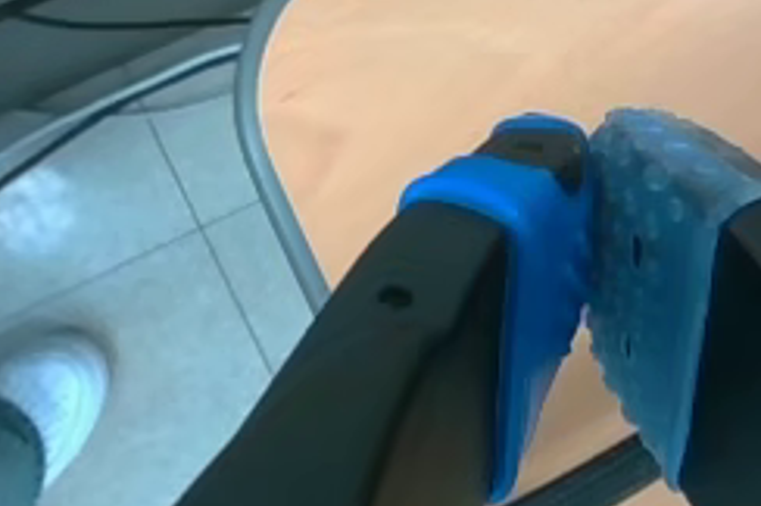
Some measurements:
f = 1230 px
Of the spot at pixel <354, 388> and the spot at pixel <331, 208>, the spot at pixel <354, 388> is higher.
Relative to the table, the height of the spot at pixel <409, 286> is 11.2 inches.
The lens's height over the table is 14.9 inches.
